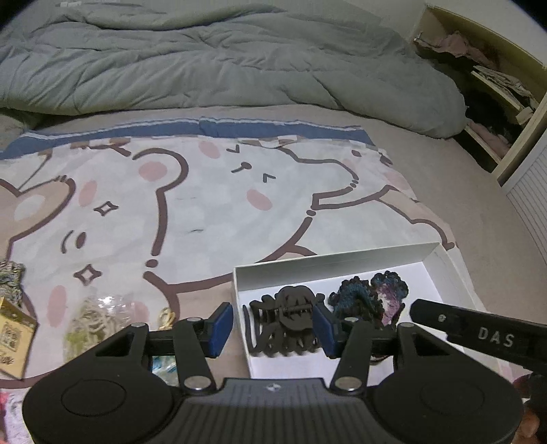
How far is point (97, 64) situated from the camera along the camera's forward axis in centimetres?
35.9

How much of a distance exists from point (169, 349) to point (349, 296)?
7.85 inches

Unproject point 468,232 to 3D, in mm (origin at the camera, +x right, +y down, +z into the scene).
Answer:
(475, -42, 484)

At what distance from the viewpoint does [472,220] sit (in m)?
0.516

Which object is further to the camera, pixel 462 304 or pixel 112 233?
pixel 462 304

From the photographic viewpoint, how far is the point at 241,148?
41.5 cm

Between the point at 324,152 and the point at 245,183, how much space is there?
190mm

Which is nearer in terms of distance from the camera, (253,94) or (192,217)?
(192,217)

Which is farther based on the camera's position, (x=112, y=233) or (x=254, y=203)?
(x=254, y=203)

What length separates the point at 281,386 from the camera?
6.1 centimetres

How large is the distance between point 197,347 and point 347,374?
0.162 ft

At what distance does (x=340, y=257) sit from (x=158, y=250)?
208 mm

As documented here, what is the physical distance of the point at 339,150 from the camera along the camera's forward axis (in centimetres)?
47.6

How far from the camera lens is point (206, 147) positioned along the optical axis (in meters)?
0.392

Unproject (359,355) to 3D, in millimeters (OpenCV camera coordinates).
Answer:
(28, 34, 74)

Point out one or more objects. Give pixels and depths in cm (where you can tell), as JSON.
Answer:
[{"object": "white box", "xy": [335, 263], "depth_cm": 28.2}, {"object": "yellow carton", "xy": [10, 338]}, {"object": "grey duvet", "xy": [205, 68], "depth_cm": 47.6}, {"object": "cartoon bear blanket", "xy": [205, 205], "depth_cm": 33.2}]

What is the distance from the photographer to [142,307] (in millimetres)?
234

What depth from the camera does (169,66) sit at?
0.442 m
